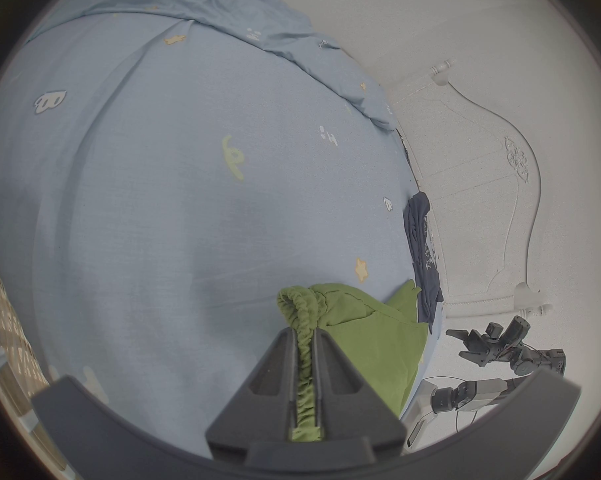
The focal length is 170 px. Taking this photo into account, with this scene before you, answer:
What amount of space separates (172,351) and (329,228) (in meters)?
0.210

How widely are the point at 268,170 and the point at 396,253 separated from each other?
33.9 cm

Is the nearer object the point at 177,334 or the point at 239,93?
the point at 177,334

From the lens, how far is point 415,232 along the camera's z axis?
486mm

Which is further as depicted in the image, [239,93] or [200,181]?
[239,93]

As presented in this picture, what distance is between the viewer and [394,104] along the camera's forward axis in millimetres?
828

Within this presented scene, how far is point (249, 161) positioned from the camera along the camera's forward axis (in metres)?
0.167

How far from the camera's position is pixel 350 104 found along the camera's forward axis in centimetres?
44.3

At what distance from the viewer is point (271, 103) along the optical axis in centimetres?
20.8

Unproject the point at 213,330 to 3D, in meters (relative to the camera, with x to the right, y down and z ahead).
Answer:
(-0.067, 0.069, 0.113)

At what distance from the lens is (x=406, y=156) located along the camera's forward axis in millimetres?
765

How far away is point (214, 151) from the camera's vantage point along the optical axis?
143 millimetres

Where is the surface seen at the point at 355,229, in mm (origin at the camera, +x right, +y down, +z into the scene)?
(89, -18, 268)

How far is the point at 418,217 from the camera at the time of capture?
50.6 centimetres

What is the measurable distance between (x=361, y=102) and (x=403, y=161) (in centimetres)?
37.9

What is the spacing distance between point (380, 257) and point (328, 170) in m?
0.185

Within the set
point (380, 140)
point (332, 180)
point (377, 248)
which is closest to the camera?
point (332, 180)

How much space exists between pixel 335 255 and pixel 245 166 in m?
0.151

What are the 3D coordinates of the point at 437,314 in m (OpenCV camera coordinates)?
(0.587, 0.321, 0.573)

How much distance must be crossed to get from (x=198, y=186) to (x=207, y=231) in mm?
40

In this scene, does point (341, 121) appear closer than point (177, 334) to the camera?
No

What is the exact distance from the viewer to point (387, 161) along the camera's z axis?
0.502m

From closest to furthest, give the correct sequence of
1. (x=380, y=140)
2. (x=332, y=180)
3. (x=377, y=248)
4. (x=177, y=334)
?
(x=177, y=334) → (x=332, y=180) → (x=377, y=248) → (x=380, y=140)
